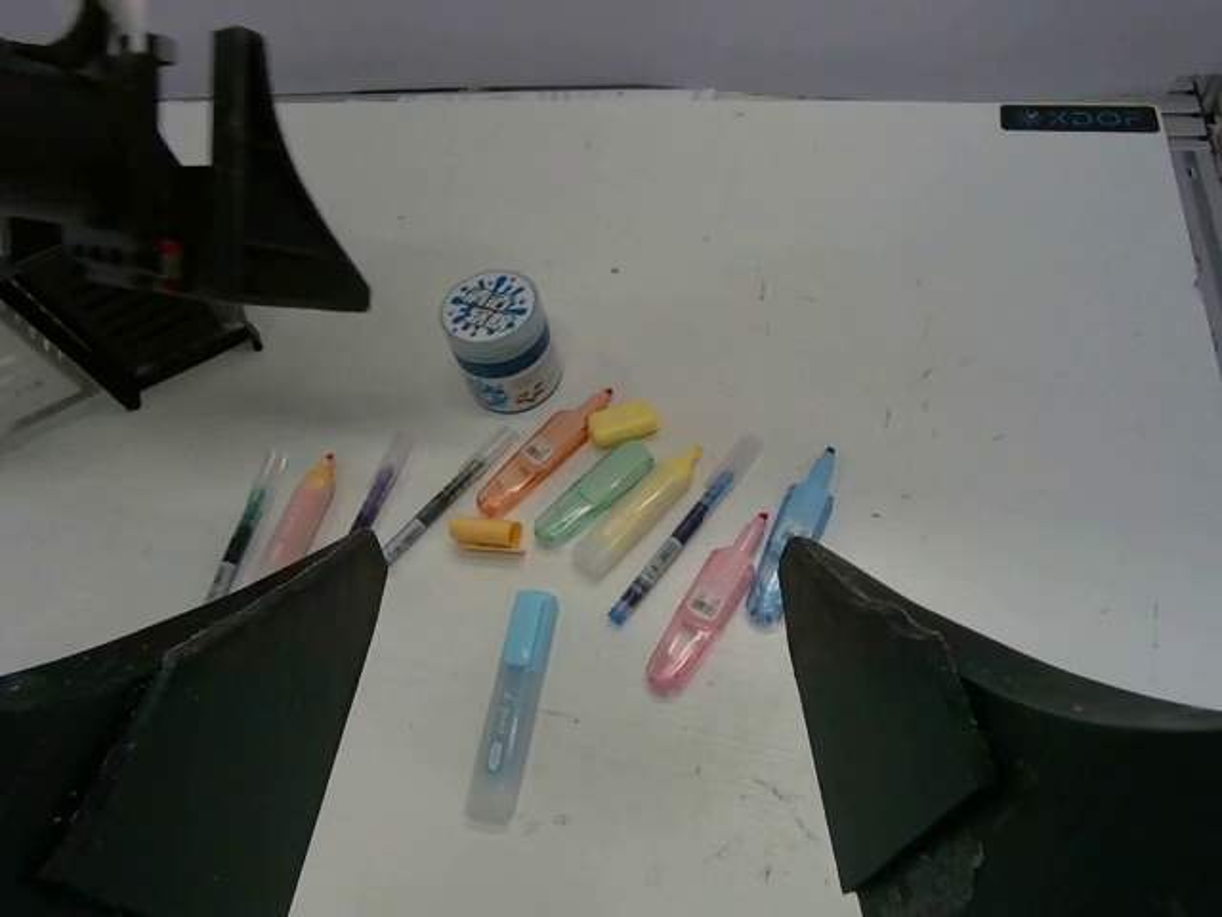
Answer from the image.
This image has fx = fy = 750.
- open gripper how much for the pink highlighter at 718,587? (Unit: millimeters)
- 25 millimeters
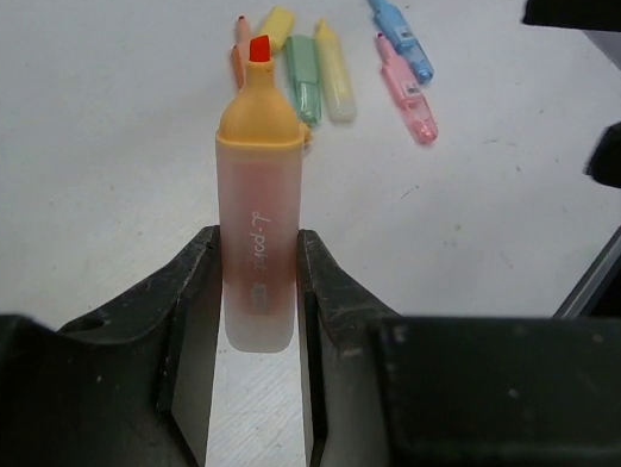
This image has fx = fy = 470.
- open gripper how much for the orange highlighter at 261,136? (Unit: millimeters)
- 23 millimeters
